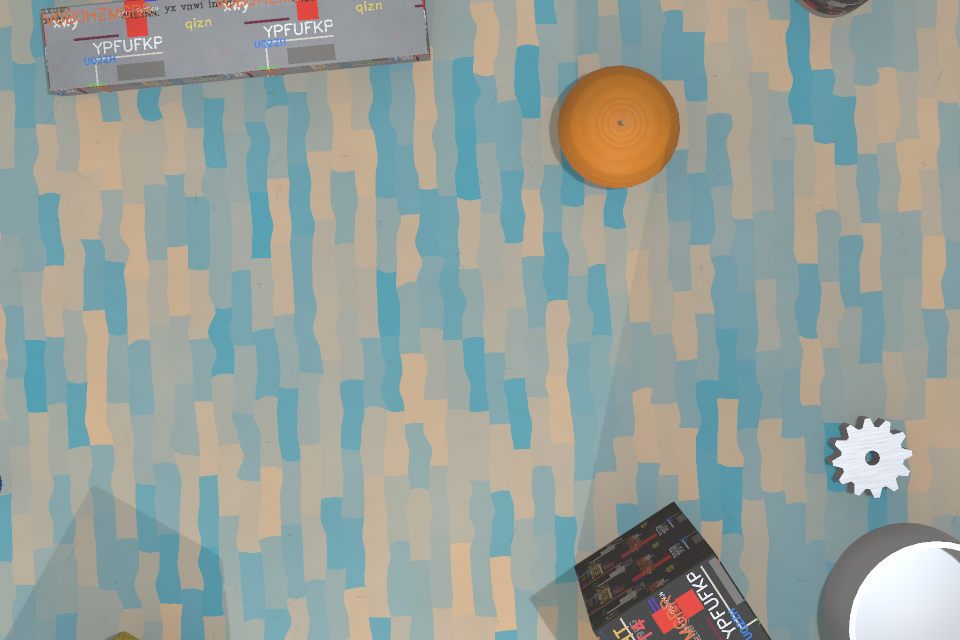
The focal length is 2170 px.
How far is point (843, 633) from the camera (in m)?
1.079
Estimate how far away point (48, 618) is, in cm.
114.0
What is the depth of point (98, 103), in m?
1.133
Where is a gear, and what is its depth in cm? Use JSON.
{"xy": [881, 459], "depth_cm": 111.6}
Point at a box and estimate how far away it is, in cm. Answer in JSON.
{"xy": [223, 40], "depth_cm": 109.6}
